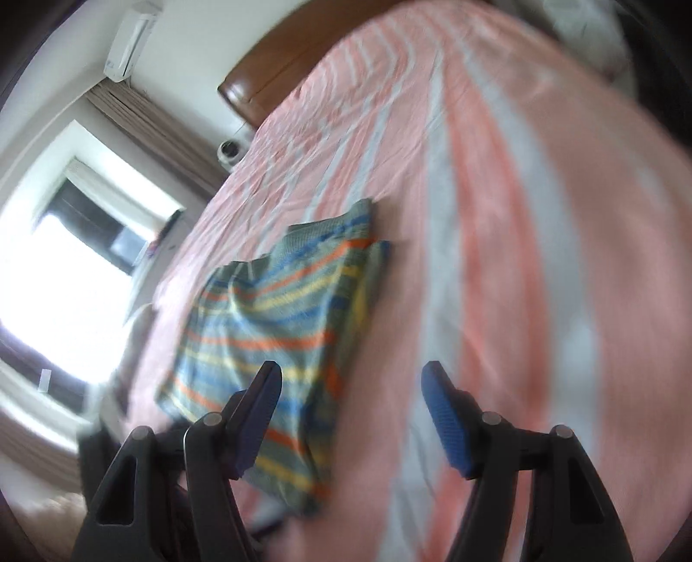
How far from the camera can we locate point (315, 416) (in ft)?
0.548

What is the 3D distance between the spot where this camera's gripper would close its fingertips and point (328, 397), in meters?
0.054

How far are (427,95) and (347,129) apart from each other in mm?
191

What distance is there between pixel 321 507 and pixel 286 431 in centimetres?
6.4

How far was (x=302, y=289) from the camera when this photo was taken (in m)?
0.242

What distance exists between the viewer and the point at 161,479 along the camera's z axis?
0.051 meters

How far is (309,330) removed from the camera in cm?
20.8

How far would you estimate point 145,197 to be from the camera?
1.994 meters

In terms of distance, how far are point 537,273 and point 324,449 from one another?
6.55 inches

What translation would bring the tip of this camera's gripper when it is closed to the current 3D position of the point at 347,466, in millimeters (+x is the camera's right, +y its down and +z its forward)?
(-2, 67, 10)

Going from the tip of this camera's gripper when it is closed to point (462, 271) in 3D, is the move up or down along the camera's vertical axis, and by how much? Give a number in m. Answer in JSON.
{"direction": "up", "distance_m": 0.052}

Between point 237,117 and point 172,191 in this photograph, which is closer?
point 237,117

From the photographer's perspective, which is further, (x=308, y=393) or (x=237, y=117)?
(x=237, y=117)

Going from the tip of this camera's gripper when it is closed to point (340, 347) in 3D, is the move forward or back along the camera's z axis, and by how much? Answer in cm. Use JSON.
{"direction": "forward", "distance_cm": 5.6}

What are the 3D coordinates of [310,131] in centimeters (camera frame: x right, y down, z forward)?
(-11.5, -49.5, 67.3)

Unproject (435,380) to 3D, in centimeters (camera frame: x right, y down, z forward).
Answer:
(3.3, 3.1, 9.3)

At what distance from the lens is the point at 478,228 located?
15.1cm

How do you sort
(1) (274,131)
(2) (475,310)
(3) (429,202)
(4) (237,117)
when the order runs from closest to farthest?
(2) (475,310) < (3) (429,202) < (1) (274,131) < (4) (237,117)

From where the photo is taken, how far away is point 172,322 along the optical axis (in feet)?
1.740

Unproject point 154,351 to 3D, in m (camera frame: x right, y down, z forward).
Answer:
(-0.522, 0.143, 0.561)

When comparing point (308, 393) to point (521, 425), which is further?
point (308, 393)

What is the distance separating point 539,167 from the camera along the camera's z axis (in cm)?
13.0

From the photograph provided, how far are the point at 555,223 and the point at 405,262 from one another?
0.353 feet

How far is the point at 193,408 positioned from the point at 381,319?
0.260 meters

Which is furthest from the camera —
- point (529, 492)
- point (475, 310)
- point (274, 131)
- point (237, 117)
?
point (237, 117)

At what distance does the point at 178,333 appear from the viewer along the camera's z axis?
463 millimetres

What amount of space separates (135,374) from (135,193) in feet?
7.965
